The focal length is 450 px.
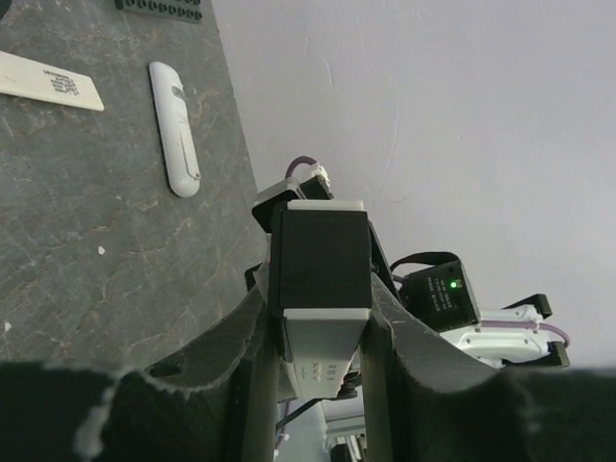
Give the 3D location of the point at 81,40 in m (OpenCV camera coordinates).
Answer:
(-0.183, -0.155, 0.368)

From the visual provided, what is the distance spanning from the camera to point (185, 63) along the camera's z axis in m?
0.585

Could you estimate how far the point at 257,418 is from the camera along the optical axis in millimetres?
78

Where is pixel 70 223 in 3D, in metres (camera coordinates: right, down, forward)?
(-0.161, -0.005, 0.310)

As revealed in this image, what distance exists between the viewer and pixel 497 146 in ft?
2.559

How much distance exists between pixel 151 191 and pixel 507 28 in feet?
2.194

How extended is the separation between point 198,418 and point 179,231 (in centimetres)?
43.4

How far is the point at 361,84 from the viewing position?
2.637 feet

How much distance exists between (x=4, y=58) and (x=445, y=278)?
341 millimetres

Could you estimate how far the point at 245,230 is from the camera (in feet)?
2.215

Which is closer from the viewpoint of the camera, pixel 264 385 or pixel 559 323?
pixel 264 385

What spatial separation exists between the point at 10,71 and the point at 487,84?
2.357 feet

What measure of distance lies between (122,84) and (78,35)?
5.8cm

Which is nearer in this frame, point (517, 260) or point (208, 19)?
point (208, 19)

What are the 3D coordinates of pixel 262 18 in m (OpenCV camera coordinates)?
(-0.082, -0.390, 0.817)

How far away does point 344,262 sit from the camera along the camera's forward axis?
102 mm

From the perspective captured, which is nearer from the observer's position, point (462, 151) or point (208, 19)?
point (208, 19)

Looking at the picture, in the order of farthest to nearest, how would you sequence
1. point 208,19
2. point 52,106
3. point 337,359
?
point 208,19, point 52,106, point 337,359

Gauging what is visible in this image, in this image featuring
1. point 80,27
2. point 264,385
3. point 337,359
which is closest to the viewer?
point 264,385

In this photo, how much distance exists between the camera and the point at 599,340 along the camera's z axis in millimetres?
795

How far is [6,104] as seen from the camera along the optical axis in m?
0.278

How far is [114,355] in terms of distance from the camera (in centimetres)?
32.6

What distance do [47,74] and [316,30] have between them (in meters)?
0.595
